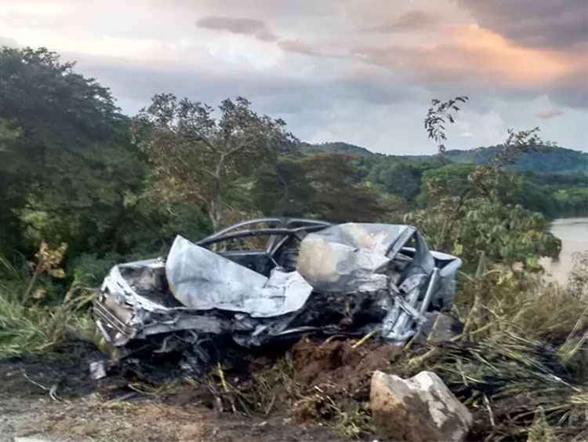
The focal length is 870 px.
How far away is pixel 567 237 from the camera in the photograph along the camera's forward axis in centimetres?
1362

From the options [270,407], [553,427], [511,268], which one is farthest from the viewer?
[511,268]

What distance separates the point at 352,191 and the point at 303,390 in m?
9.43

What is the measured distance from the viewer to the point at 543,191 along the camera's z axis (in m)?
14.6

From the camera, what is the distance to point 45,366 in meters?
9.88

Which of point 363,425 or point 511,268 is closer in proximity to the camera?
point 363,425

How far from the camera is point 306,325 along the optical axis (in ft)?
28.3

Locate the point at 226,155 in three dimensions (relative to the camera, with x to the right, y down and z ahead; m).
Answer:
(-1.21, -1.19, 15.78)

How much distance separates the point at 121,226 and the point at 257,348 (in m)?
9.57

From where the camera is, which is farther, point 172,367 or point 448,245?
point 448,245

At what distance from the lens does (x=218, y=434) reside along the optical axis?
724cm

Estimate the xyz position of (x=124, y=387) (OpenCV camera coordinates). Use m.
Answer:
(-1.72, 1.68, 8.83)

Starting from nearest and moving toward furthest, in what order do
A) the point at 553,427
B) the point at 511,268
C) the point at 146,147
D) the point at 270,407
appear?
1. the point at 553,427
2. the point at 270,407
3. the point at 511,268
4. the point at 146,147

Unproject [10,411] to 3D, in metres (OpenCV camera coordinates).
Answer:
(-2.71, 1.82, 8.34)

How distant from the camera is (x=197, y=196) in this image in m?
15.9

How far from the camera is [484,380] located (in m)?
7.62

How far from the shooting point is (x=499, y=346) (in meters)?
8.20

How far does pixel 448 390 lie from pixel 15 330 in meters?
6.04

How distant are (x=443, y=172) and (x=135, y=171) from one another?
6566 millimetres

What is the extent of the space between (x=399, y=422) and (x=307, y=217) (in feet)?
32.5

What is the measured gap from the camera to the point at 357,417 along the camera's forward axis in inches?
287

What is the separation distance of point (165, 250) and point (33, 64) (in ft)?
16.8

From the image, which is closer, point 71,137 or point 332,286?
point 332,286
